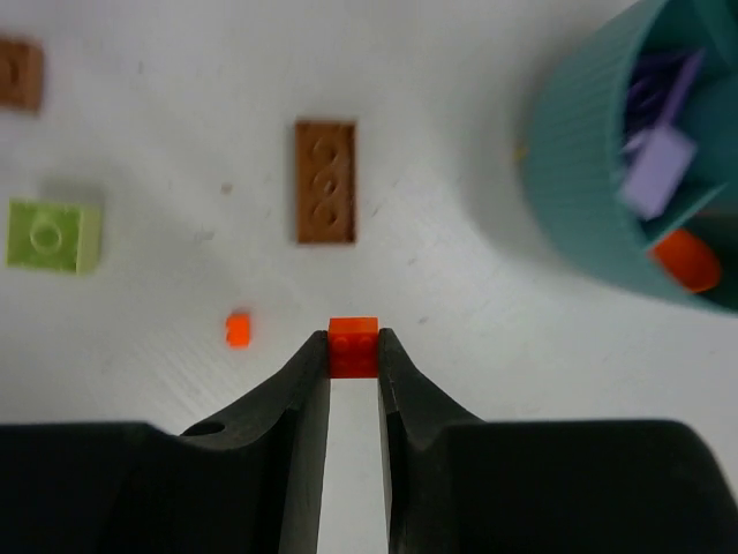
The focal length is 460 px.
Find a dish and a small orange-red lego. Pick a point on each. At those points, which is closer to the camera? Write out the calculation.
Dish: at (589, 173), depth ~ 18.4 cm
Small orange-red lego: at (353, 344), depth ~ 14.2 cm
Comparison: 14.2 < 18.4
Closer to the camera: small orange-red lego
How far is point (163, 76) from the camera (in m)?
0.223
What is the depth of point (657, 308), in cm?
29.1
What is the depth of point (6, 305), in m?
0.225
